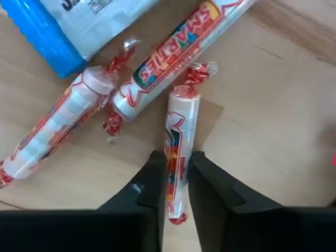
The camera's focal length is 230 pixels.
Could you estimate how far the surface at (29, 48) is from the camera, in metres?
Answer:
0.075 metres
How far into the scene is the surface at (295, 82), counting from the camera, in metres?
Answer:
0.088 metres
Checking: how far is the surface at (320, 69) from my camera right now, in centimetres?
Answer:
8.6 centimetres
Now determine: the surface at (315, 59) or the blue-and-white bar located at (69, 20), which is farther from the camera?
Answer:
the surface at (315, 59)
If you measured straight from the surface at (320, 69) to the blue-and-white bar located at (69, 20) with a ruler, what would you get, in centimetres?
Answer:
8.8 centimetres
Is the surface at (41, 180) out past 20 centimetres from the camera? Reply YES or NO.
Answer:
NO
